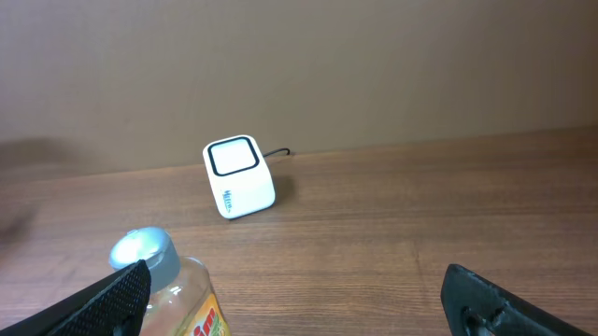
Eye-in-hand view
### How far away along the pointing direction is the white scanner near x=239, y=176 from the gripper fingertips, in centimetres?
33.2 centimetres.

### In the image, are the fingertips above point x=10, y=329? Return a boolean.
True.

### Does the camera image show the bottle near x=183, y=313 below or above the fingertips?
Below.

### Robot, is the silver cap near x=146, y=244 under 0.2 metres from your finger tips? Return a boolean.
True

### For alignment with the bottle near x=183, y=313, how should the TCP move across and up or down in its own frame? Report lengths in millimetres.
Left: 63 millimetres, down: 74 millimetres.

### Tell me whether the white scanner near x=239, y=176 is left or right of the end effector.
Left.

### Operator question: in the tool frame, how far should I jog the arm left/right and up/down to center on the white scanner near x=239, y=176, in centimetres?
Left: 8.6 centimetres, down: 12.9 centimetres.

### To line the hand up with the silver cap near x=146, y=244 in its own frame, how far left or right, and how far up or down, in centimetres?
Left: 8.0 centimetres, down: 3.2 centimetres.

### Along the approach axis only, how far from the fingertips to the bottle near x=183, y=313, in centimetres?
4.8 centimetres.

